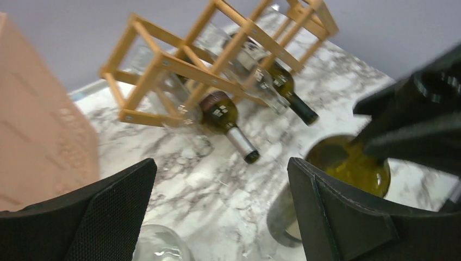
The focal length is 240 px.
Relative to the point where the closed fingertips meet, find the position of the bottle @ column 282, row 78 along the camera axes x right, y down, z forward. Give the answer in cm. 11.2, -13.4, 34.4
